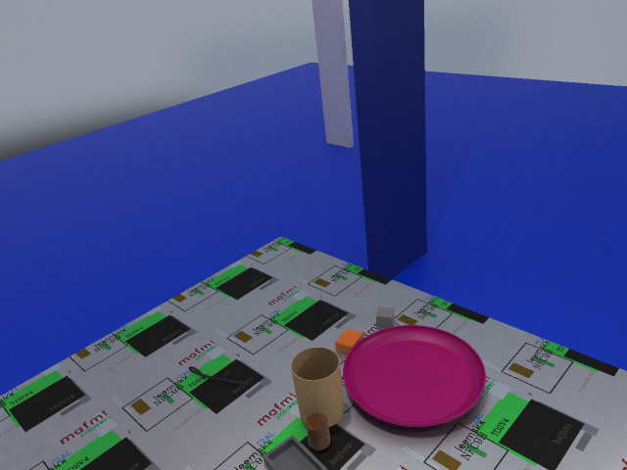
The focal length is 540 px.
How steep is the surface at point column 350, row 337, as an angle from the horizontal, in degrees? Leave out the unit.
0
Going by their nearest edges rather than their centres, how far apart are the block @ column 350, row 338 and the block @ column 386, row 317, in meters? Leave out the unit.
0.043
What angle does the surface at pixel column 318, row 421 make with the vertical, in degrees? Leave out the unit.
90
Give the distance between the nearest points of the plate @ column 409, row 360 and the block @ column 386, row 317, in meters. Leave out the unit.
0.020
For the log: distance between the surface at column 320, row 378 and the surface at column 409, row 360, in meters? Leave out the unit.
0.180
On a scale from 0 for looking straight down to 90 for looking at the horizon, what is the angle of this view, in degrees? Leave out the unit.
62
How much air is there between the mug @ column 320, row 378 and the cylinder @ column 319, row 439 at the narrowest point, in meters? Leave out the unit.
0.008
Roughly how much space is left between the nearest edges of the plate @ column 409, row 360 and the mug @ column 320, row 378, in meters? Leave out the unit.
0.011
